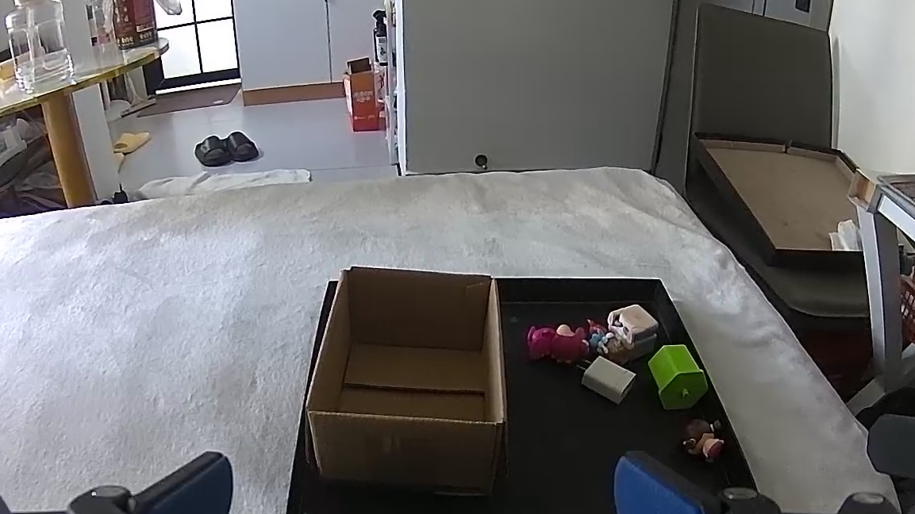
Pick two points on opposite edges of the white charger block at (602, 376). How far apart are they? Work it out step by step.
Actual size ≈ 5.0 cm
Edges: (586, 368), (630, 391)
Size in pixels = √((630 − 586)² + (391 − 368)²) = 50 px
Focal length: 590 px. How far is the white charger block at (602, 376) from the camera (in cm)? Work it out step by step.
Depth = focal length × actual size / size in pixels = 590 × 5.0 / 50 = 59.0 cm
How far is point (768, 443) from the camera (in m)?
0.503
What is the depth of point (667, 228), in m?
0.843
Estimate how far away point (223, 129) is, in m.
2.558
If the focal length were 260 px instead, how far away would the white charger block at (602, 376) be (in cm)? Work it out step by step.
Depth = focal length × actual size / size in pixels = 260 × 5.0 / 50 = 26.0 cm
